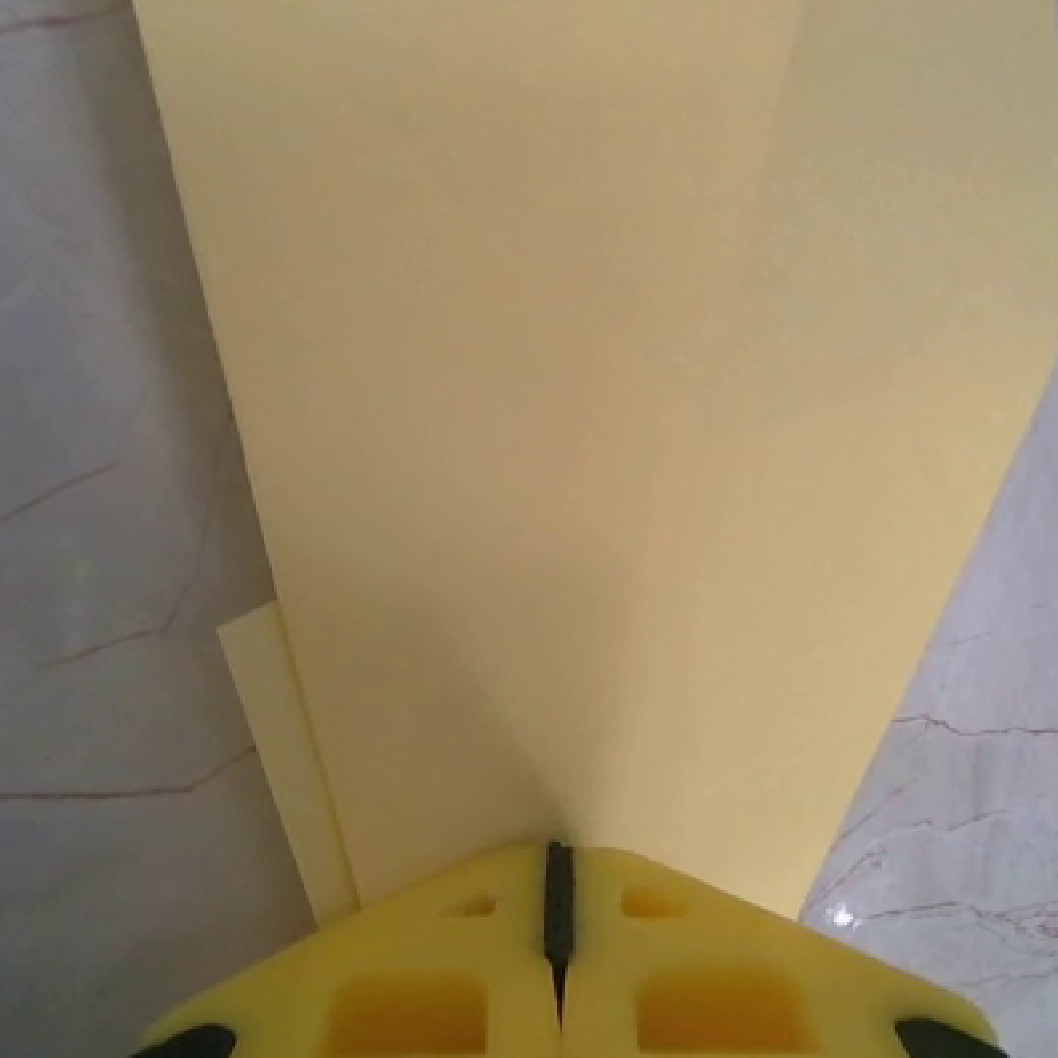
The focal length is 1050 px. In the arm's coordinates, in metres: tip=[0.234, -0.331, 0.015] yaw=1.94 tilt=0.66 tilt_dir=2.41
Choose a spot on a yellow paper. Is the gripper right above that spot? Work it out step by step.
Yellow paper: pixel (627, 203)
Spot straight below the gripper: (543, 899)
Error right in the picture ≈ 0.008 m
Error up in the picture ≈ 0.061 m
Picture right, in the arm's axes = (cos(yaw), sin(yaw)) = (cos(1.94), sin(1.94)) = (-0.361, 0.933)
Picture up, in the arm's axes = (-sin(yaw), cos(yaw)) = (-0.933, -0.361)
Move = error right × picture right + error up × picture up = 0.008 × (-0.361, 0.933) + 0.061 × (-0.933, -0.361) = (-0.060, -0.015) m
New position = tip + move = (0.234, -0.331) + (-0.060, -0.015) = (0.174, -0.346) m
Length of the move = √((-0.060)² + (-0.015)²) = 0.062 m
Lined up (within 0.02 m)? 0.062 ≥ 0.02, so no
